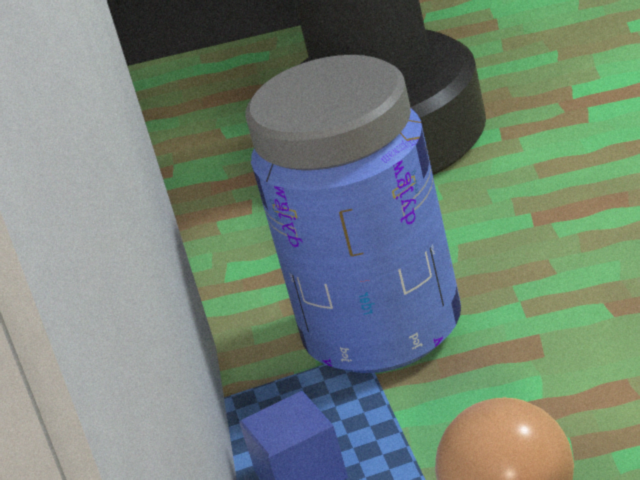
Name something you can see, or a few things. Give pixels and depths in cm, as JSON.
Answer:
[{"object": "jar", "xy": [353, 213], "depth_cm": 59.7}]

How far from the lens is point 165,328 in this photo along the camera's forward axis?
1.649 ft

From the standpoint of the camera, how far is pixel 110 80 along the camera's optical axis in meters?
0.536

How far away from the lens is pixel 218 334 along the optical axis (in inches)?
27.03

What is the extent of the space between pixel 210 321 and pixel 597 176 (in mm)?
168

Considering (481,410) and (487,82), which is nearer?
(481,410)

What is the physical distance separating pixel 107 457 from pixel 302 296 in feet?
0.985

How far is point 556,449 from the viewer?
1.760ft

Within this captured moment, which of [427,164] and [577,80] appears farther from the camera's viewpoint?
[577,80]

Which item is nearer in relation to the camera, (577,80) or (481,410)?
(481,410)

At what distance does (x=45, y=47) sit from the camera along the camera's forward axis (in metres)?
0.401

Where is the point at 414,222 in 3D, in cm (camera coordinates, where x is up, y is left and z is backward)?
(0.6, -3.2, -61.0)

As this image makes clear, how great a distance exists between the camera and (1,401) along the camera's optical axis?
301 millimetres

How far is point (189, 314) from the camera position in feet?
1.955

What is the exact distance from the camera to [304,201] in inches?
23.52

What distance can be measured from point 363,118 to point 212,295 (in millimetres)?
151

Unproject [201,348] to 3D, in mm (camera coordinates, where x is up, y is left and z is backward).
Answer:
(-37, 41, -608)

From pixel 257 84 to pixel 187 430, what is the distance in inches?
15.33
